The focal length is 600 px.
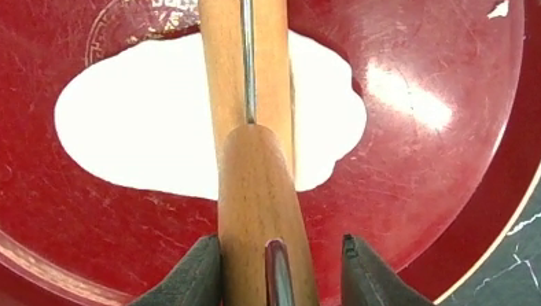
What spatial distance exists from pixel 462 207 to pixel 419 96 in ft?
0.188

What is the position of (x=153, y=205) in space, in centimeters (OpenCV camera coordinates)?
(-5.4, 2.4, 27.8)

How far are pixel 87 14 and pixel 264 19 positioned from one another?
0.083 metres

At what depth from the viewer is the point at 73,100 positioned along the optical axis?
0.255 metres

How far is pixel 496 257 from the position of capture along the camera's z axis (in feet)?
0.912

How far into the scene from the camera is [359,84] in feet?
0.794

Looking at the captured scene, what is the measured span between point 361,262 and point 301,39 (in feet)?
0.432

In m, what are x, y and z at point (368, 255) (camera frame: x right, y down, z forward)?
(0.021, 0.022, 0.126)

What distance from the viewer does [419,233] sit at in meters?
0.273

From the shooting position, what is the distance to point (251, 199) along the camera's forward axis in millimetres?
152

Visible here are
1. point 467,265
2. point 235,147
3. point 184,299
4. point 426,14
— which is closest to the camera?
point 184,299

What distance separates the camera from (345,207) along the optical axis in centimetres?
26.9

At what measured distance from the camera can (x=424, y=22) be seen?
22.8 centimetres

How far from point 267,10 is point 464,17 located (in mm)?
81

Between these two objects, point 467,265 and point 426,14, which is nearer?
point 426,14

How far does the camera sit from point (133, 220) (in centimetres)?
28.3

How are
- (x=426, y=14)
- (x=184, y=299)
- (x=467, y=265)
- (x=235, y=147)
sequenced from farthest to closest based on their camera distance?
(x=467, y=265) > (x=426, y=14) > (x=235, y=147) > (x=184, y=299)

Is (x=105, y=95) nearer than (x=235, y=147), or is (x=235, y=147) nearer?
(x=235, y=147)

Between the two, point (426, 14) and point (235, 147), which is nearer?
point (235, 147)

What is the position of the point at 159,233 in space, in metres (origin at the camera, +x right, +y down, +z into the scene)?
(-0.052, 0.039, 0.285)

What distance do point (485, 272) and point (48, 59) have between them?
220 millimetres

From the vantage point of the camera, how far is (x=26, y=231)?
293mm

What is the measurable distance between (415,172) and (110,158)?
5.29 inches
